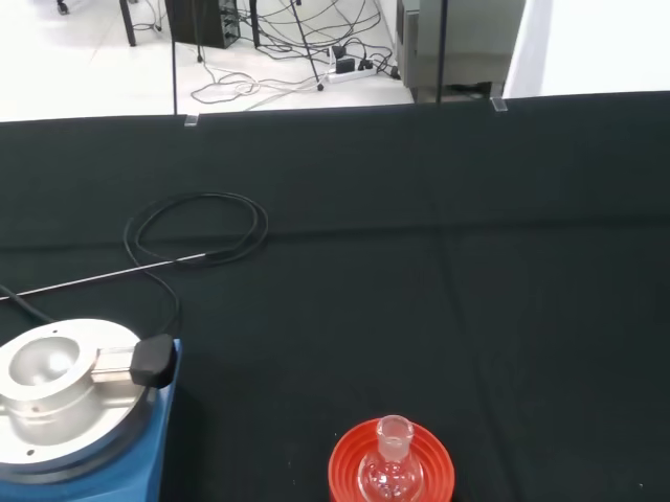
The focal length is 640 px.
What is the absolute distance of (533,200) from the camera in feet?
2.736

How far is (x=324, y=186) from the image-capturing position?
0.866 m

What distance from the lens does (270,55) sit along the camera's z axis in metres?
2.890

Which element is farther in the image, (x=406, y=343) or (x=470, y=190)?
(x=470, y=190)

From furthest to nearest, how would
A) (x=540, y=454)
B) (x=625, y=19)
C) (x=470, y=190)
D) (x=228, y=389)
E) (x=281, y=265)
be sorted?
(x=625, y=19)
(x=470, y=190)
(x=281, y=265)
(x=228, y=389)
(x=540, y=454)

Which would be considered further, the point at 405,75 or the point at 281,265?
the point at 405,75

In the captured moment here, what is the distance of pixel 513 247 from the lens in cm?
76.0

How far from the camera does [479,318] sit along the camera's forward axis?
2.206ft

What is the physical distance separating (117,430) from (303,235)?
357 mm

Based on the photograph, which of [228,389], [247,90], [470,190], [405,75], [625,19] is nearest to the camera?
[228,389]

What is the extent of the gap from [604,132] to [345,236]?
0.459 m

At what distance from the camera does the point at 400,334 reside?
656 mm

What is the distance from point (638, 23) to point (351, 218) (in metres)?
0.933

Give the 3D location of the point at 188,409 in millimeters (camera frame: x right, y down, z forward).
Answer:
(-137, 145, 589)

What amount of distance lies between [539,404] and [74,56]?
2.830m

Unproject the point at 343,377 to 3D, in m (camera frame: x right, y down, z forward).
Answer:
(0.006, 0.121, 0.614)

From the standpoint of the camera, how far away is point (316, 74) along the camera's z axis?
8.845ft

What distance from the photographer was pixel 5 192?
862 mm

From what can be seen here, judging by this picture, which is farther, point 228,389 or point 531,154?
point 531,154

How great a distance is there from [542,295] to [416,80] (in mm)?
1812

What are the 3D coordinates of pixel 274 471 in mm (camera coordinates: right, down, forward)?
(-53, 184, 539)

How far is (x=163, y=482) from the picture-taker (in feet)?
1.748

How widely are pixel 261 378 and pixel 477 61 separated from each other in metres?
1.979
